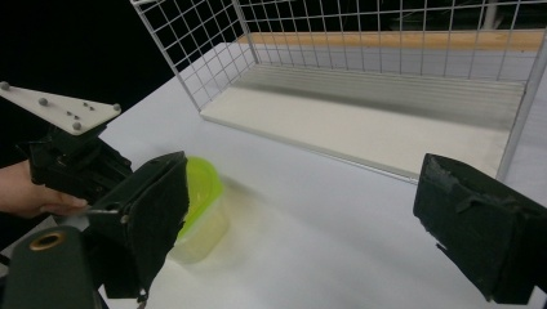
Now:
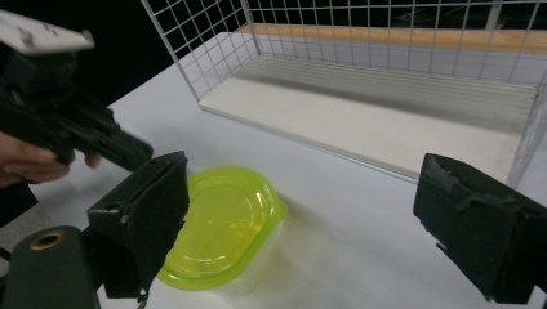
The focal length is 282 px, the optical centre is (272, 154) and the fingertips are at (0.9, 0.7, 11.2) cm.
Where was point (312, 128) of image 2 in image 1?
[310, 132]
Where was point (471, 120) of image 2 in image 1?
[462, 119]
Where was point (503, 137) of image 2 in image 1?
[493, 133]
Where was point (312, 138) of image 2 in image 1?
[310, 143]
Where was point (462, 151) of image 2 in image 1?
[454, 149]
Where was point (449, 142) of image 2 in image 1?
[442, 141]
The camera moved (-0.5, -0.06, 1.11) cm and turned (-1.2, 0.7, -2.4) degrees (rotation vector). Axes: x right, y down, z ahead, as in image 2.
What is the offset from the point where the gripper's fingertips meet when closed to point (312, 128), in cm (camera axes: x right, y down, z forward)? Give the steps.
Same point in image 1: (310, 132)
Lens distortion: small
Corrected for the turn = (310, 132) rotated by (1.2, -0.7, 2.4) degrees = (308, 128)
Parallax in x = 308 - 312 = -4 px, too small to triangulate
Estimated depth ≈ 32.7 cm
Right of the camera = (x - centre x) * depth / focal length = (312 - 272) * 32.7 / 282 = 4.6 cm
Down from the camera = (y - centre y) * depth / focal length = (128 - 154) * 32.7 / 282 = -3.0 cm
From the fingertips = (right, down, depth) - fingertips = (4.6, -3.0, 32.7) - (0.9, 0.7, 11.2) = (3.7, -3.7, 21.5) cm
Between the fingers? no
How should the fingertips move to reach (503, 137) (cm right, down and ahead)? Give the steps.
Same point in image 1: (493, 133)
Lens distortion: small, but there's too little parallax to triangulate reliably
Estimated depth ≈ 24.9 cm
Right of the camera ≈ 20.7 cm
Down from the camera ≈ -1.5 cm
From the fingertips = (right, down, depth) - fingertips = (20.7, -1.5, 24.9) - (0.9, 0.7, 11.2) = (19.8, -2.2, 13.7) cm
Between the fingers? no
